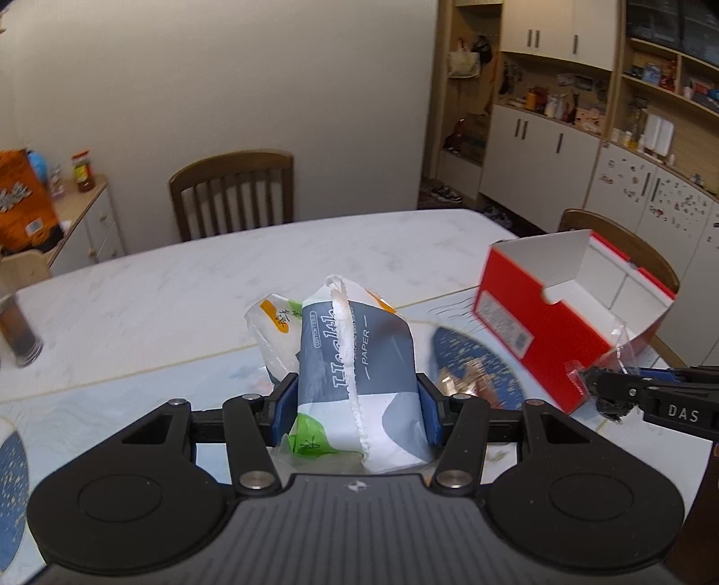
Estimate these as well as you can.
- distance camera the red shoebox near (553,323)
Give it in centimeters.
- about 32.9 centimeters
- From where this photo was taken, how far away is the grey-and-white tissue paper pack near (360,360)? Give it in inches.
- about 5.0 inches
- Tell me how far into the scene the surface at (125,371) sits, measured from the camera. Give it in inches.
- about 13.3 inches
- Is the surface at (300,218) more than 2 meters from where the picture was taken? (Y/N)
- N
